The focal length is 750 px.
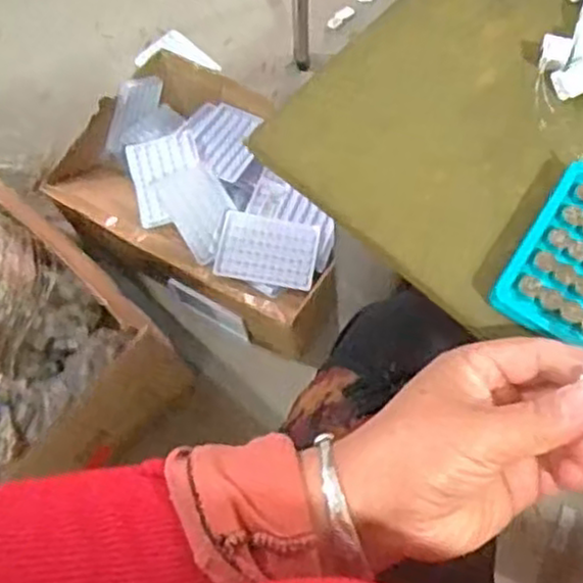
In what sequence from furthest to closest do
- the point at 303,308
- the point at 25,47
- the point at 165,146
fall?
the point at 25,47, the point at 165,146, the point at 303,308

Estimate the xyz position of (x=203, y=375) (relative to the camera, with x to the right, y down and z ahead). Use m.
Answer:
(-0.133, 0.126, 1.203)

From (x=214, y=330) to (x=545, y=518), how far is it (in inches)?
21.11

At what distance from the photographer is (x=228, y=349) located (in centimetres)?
115.2

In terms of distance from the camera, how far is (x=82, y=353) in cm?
106.0

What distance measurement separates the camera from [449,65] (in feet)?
1.475

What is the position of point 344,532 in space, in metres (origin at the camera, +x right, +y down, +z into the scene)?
(0.024, 0.103, 0.334)

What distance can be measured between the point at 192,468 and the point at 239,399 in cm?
84.1

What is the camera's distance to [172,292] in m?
1.136

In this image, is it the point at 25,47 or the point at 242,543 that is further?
the point at 25,47

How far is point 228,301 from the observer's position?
1038 mm

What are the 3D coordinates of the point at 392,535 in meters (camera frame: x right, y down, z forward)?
(0.045, 0.106, 0.338)

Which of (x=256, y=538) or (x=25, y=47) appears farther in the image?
(x=25, y=47)

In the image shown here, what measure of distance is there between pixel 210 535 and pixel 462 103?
0.918ft

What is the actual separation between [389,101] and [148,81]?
2.699ft

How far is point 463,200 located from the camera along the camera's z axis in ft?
1.391

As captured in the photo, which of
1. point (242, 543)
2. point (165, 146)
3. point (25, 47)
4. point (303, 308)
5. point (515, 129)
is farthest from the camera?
point (25, 47)

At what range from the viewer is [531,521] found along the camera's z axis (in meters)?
1.023

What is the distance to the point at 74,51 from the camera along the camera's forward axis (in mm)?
1481

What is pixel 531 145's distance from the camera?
42.7cm

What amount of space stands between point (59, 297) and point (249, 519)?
33.97 inches

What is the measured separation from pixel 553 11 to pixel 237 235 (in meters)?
0.651

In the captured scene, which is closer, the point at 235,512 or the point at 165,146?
the point at 235,512
